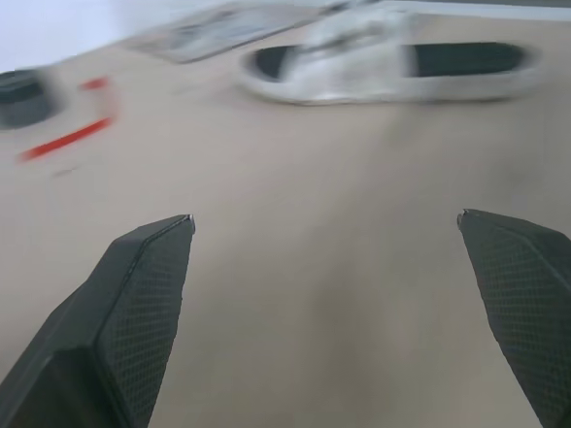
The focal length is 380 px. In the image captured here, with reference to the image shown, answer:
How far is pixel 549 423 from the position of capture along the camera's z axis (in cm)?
6.6

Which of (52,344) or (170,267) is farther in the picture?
(170,267)

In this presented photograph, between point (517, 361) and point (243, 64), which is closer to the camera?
point (517, 361)

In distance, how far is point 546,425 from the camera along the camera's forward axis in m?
0.067

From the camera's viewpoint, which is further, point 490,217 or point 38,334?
point 490,217

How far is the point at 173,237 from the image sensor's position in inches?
3.47

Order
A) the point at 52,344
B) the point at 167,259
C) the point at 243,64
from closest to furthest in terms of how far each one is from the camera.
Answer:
the point at 52,344, the point at 167,259, the point at 243,64

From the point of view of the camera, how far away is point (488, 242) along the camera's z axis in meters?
0.086

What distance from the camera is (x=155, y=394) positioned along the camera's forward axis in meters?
0.074

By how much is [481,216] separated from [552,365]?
35 mm

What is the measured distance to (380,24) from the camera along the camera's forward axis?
319 millimetres

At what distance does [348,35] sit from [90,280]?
1.037ft

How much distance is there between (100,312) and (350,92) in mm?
308

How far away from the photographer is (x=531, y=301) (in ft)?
0.231

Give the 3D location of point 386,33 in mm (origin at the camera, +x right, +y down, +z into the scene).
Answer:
(86, -152, 317)

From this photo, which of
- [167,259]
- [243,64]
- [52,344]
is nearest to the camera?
[52,344]

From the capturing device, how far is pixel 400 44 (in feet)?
1.049

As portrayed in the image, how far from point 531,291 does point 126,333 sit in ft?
0.239

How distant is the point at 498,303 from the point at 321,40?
300mm

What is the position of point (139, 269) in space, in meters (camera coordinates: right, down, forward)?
(-0.026, 0.010, 0.069)

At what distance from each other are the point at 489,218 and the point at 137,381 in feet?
0.263

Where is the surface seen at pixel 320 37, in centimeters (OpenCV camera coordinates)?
(3.1, -15.5, 33.1)

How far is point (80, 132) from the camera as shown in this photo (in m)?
0.381
